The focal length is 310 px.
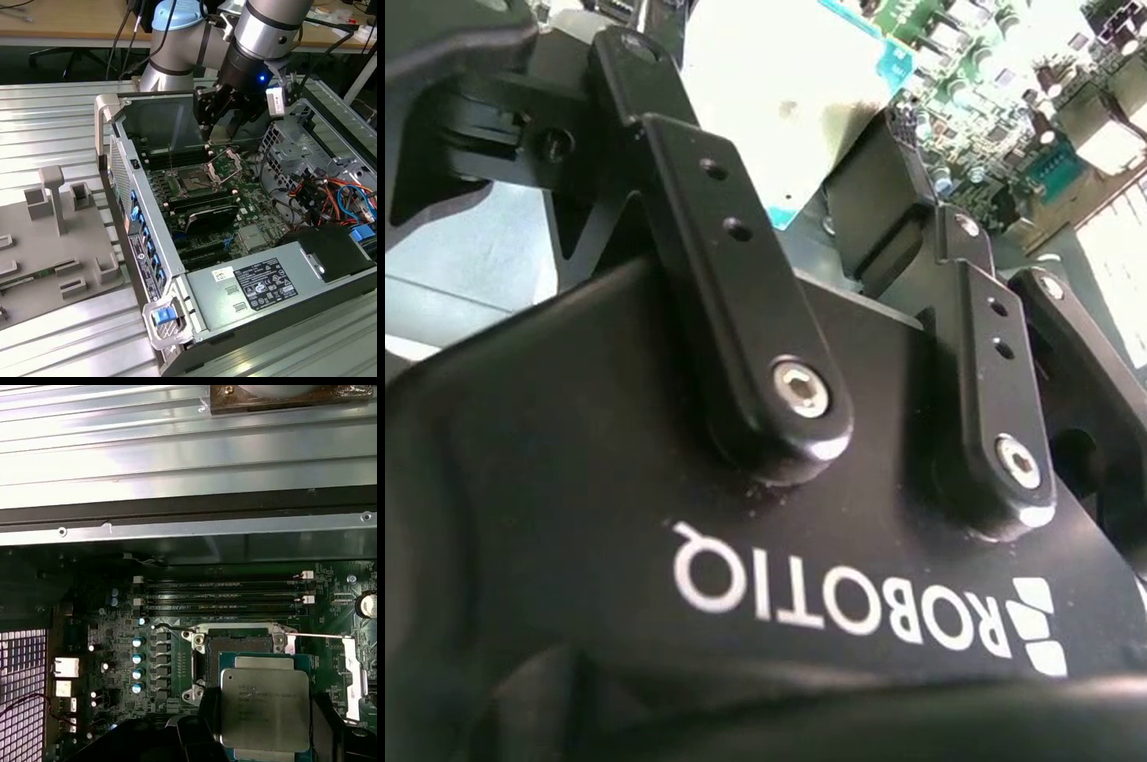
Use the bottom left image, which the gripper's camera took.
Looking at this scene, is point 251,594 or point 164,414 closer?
point 251,594

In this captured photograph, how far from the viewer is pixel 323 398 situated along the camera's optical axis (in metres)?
0.296

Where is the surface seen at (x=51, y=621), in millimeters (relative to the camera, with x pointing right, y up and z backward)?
(-120, -43, -275)

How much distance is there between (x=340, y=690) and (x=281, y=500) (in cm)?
19.7

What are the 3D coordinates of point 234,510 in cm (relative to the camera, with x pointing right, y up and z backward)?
(2.0, 2.8, -13.6)

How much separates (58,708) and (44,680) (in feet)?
0.112

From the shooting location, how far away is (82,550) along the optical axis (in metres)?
0.228

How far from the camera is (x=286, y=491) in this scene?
0.433 feet

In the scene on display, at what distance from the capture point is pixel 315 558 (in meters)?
0.260

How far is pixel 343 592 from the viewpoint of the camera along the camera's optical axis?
0.858 ft

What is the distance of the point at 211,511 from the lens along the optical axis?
0.450 feet

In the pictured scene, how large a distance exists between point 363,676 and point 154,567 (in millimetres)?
191

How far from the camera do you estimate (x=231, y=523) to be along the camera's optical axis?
0.446 feet

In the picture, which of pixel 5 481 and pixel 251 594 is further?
pixel 5 481

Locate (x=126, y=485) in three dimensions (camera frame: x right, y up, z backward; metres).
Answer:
(-0.065, 0.093, -0.332)

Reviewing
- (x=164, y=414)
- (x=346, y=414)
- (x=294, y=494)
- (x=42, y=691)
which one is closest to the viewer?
(x=294, y=494)

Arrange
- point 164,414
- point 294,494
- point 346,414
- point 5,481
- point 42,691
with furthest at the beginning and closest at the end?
point 5,481
point 164,414
point 346,414
point 42,691
point 294,494

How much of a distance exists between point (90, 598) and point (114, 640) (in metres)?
0.047

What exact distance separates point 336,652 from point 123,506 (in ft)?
0.703

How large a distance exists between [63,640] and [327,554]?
24.6 cm

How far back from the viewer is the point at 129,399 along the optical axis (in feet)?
1.135

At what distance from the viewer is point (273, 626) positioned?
10.52 inches

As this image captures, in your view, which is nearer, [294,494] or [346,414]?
[294,494]
